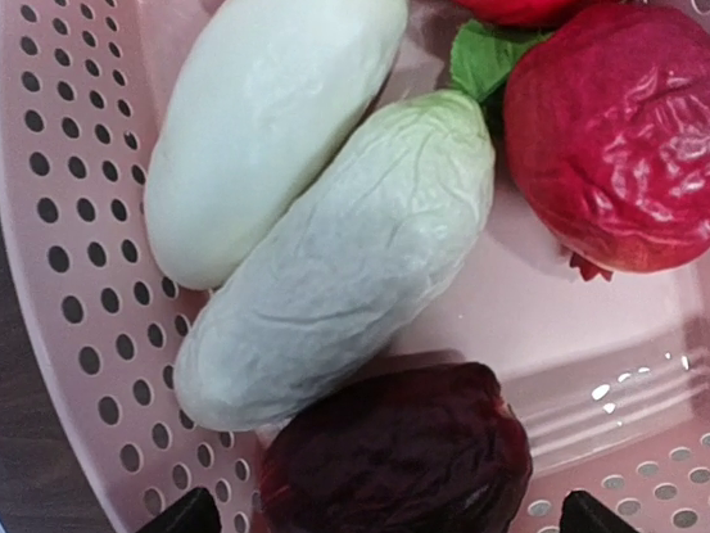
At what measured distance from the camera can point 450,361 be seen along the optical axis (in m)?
0.152

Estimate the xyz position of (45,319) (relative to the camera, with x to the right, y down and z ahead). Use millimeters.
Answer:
(-83, 12, 95)

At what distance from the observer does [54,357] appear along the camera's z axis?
9.4 centimetres

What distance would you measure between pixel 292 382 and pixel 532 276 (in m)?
0.091

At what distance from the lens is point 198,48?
0.370 feet

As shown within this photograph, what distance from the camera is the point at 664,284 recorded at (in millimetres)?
134

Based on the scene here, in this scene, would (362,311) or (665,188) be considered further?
(362,311)

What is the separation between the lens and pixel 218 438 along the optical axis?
14.5 centimetres

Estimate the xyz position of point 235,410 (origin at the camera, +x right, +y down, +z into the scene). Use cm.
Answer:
(-3.3, 3.9, 11.2)

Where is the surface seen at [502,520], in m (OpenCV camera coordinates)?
(0.039, 0.069, 0.098)

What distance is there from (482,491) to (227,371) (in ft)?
0.239

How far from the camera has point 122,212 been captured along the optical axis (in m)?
0.136

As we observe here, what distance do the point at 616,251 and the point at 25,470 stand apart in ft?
1.134

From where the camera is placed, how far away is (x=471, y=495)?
0.094m

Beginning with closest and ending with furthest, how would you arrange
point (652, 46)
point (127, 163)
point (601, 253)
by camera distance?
point (652, 46) < point (601, 253) < point (127, 163)

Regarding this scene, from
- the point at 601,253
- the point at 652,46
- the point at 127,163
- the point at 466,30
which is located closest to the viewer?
the point at 652,46

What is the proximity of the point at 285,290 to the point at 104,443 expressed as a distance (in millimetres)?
67

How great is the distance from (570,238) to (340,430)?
0.252ft

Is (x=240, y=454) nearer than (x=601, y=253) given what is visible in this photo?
No

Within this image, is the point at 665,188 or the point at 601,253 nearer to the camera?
the point at 665,188

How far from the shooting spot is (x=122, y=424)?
0.107 meters

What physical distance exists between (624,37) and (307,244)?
9.2 cm

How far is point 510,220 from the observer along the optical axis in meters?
0.144
